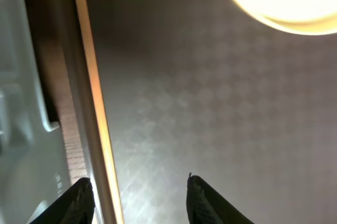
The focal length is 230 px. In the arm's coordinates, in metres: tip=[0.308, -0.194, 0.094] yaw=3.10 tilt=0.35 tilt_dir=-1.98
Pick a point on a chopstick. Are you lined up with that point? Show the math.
Chopstick: at (93, 93)
Going straight down, the gripper lands at: (119, 132)
Error right in the image ≈ -0.020 m
Error up in the image ≈ 0.033 m
Image right, in the arm's axes = (cos(yaw), sin(yaw)) = (cos(3.10), sin(3.10)) = (-0.999, 0.042)
Image up, in the arm's axes = (-sin(yaw), cos(yaw)) = (-0.042, -0.999)
Move = error right × image right + error up × image up = -0.020 × (-0.999, 0.042) + 0.033 × (-0.042, -0.999) = (0.019, -0.034) m
New position = tip + move = (0.308, -0.194) + (0.019, -0.034) = (0.327, -0.228) m
Length of the move = √(0.019² + (-0.034)²) = 0.039 m
Lined up (within 0.02 m)? 0.039 ≥ 0.02, so no
